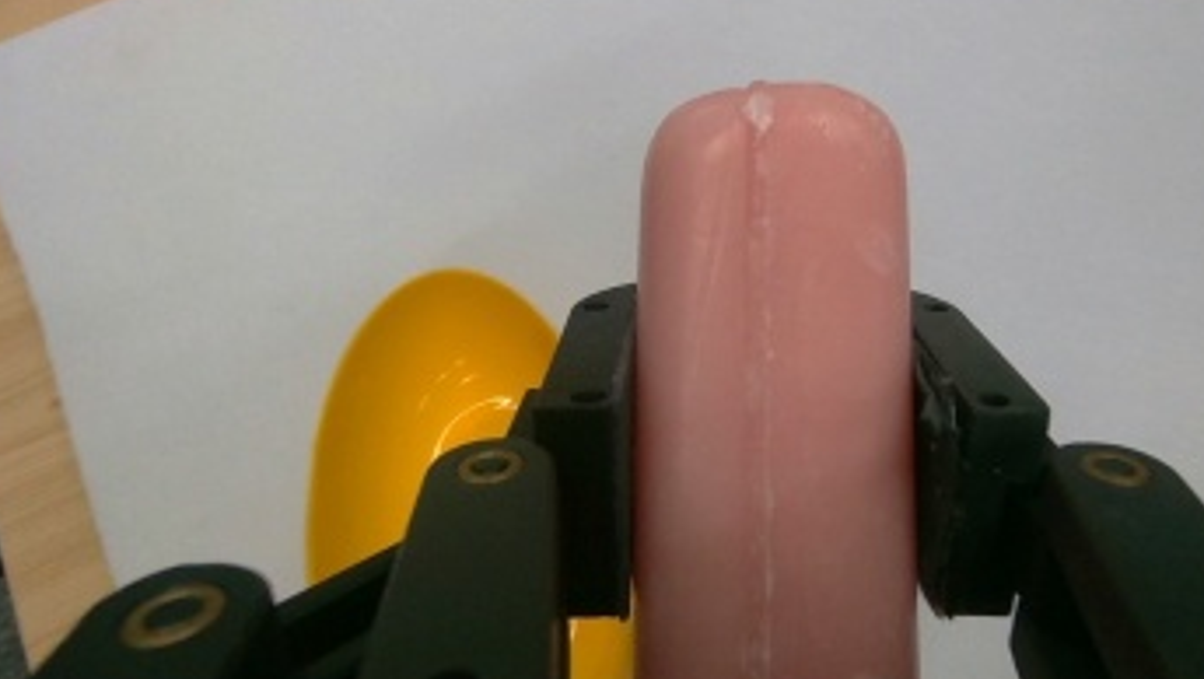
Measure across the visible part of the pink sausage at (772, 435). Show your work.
Real size: about 3.0 cm
Edge pixels: (638, 435), (911, 435)
Size in the image = 911 - 638 = 273 px
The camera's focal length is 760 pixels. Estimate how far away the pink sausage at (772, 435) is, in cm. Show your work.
Distance from the camera = focal length * real size / size in the image = 760 * 3.0 / 273 = 8.4 cm
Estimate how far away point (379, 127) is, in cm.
26.3
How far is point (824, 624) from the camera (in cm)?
7.6
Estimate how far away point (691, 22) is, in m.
0.278
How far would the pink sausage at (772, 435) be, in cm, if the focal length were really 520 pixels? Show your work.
Distance from the camera = focal length * real size / size in the image = 520 * 3.0 / 273 = 5.7 cm
